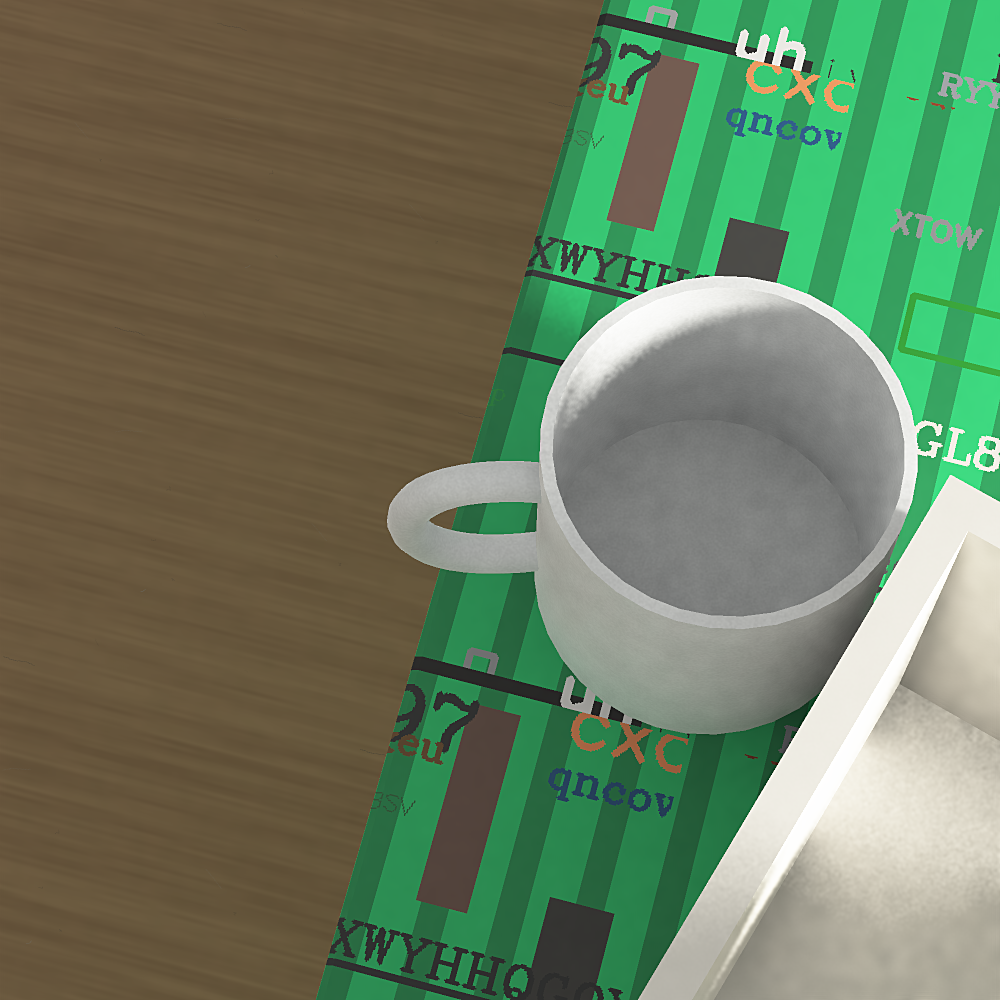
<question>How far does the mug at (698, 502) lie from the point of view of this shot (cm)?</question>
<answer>78.0</answer>
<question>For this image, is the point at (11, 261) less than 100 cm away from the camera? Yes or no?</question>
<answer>no</answer>
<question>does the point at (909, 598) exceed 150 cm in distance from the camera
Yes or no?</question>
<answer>no</answer>
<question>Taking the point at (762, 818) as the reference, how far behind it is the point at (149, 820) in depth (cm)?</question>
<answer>80.4</answer>
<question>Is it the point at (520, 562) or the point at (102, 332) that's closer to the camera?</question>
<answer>point at (520, 562)</answer>
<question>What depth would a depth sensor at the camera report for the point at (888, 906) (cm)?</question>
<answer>74.3</answer>
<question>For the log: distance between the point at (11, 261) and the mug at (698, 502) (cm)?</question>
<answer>82.3</answer>
